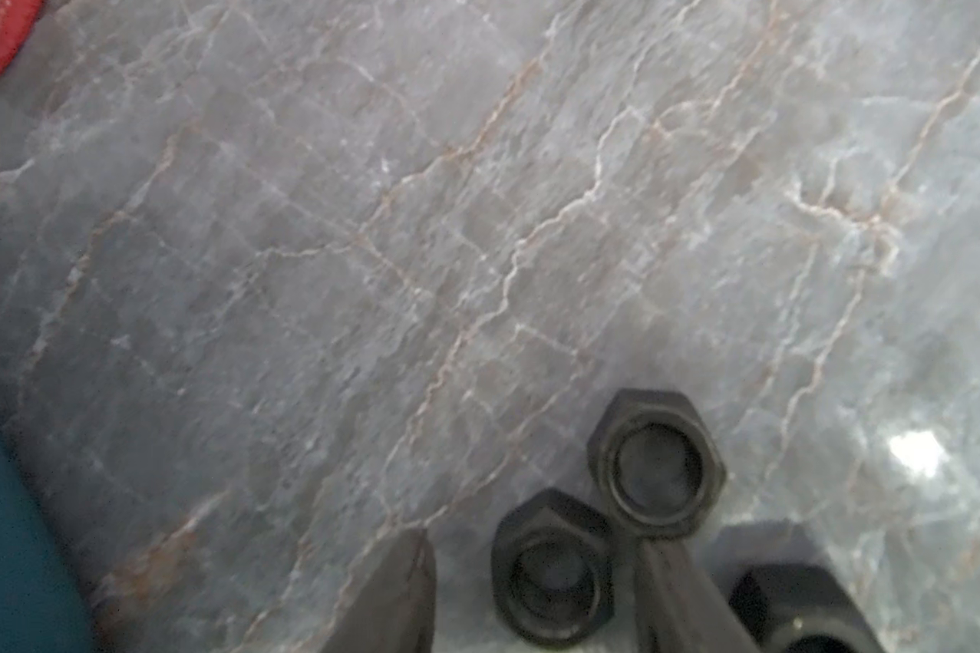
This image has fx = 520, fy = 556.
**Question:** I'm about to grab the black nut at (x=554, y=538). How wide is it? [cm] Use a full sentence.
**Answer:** The black nut at (x=554, y=538) measures 2.2 cm across.

